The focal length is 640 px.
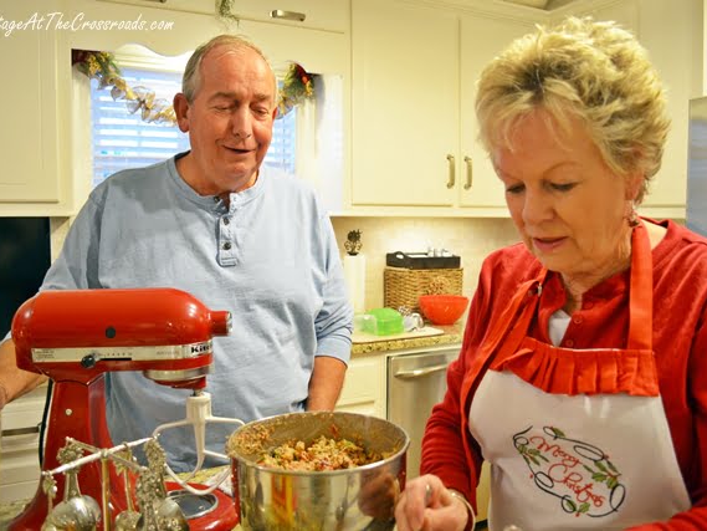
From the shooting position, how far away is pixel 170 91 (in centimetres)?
299

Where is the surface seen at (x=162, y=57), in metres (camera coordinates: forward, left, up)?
(2.95, 0.88, 0.96)

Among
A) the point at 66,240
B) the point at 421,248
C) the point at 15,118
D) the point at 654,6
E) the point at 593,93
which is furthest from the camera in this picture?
the point at 421,248

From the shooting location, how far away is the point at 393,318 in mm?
2944

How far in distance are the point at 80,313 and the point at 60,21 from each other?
200 centimetres

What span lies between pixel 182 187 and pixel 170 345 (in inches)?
26.7

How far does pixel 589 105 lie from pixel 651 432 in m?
0.47

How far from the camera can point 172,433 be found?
132 centimetres

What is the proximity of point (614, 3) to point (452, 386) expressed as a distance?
2.77 meters

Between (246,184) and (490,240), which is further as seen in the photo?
(490,240)

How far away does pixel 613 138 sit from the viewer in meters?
0.90

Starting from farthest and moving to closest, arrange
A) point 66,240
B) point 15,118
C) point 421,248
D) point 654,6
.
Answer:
1. point 421,248
2. point 654,6
3. point 15,118
4. point 66,240

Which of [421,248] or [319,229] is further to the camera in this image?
[421,248]

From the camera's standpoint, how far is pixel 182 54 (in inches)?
104

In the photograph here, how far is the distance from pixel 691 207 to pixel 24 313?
2541 millimetres

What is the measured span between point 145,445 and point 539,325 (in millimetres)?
664

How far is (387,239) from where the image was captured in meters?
3.53

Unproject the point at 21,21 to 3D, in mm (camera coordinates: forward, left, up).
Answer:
(2376, 1233, 905)

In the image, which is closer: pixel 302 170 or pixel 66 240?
pixel 66 240

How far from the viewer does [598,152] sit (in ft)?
2.99

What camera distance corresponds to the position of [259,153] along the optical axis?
146 cm

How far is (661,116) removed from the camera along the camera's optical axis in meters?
0.93

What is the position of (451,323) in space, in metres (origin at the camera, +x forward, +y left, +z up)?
(3.28, -0.51, -0.30)
